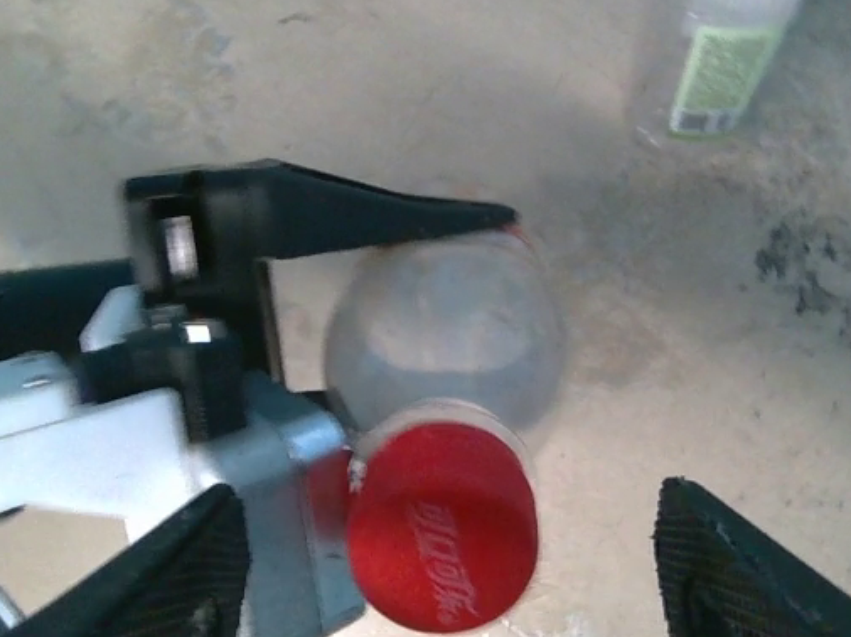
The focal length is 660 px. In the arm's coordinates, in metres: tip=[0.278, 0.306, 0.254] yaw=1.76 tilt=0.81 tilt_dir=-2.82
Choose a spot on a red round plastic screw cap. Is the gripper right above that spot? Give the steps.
Red round plastic screw cap: pixel (442, 529)
Going straight down, the gripper lands at: (452, 517)
Offset right in the picture ~ -0.001 m
Offset up in the picture ~ -0.002 m
Picture right, in the arm's axes = (cos(yaw), sin(yaw)) = (cos(1.76), sin(1.76)) = (-0.188, 0.982)
Picture up, in the arm's axes = (-sin(yaw), cos(yaw)) = (-0.982, -0.188)
Move = offset right * picture right + offset up * picture up = -0.001 * (-0.188, 0.982) + (-0.002) * (-0.982, -0.188) = (0.002, -0.001) m
Goal = tip + move = (0.278, 0.306) + (0.002, -0.001) = (0.280, 0.305) m
Length of the move = sqrt(0.002**2 + (-0.001)**2) = 0.002 m
Lined up (within 0.02 m)? 0.002 < 0.02, so yes
